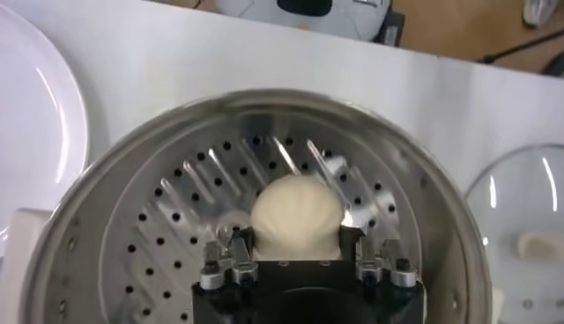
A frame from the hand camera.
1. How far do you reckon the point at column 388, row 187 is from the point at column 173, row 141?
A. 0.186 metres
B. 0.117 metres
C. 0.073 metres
A. 0.186 metres
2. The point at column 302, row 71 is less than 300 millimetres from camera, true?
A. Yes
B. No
B. No
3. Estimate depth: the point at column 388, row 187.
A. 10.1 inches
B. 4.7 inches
A. 10.1 inches
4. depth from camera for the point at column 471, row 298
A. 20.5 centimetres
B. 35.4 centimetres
A. 20.5 centimetres
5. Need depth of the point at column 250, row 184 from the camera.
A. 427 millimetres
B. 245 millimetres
B. 245 millimetres
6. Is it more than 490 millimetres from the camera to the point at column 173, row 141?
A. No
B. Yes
A. No
